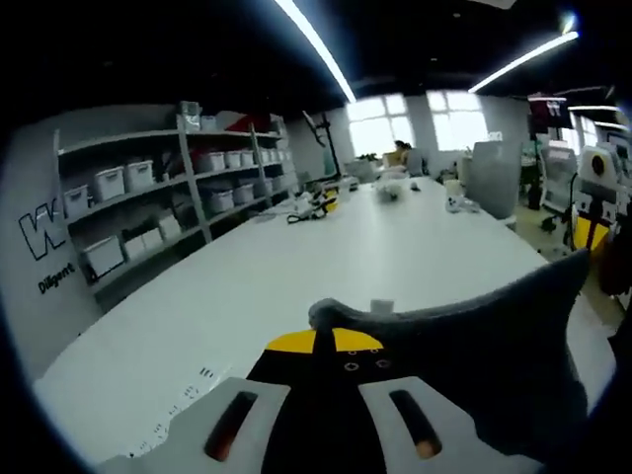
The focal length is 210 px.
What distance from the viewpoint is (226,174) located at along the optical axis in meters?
3.36

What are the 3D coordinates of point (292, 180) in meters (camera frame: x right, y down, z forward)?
(-0.627, -1.325, 4.800)

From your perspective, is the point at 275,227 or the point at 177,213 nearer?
the point at 275,227

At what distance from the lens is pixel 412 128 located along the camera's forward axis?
463.9cm

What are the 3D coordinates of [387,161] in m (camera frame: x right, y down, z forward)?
(1.210, -1.329, 3.416)

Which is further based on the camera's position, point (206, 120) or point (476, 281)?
point (206, 120)

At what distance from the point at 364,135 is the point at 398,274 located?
5560 millimetres

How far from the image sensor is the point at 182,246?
7.637 ft

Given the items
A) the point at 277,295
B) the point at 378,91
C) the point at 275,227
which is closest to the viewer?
the point at 277,295

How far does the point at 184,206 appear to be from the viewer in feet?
8.05

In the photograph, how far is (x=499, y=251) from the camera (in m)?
0.33

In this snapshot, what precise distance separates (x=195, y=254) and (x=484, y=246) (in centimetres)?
106.5

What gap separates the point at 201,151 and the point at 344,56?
9.820 feet

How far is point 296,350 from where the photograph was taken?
8.9 centimetres

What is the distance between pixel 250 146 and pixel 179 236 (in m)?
2.59

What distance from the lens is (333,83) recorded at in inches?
146.95

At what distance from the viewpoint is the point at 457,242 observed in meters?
0.43
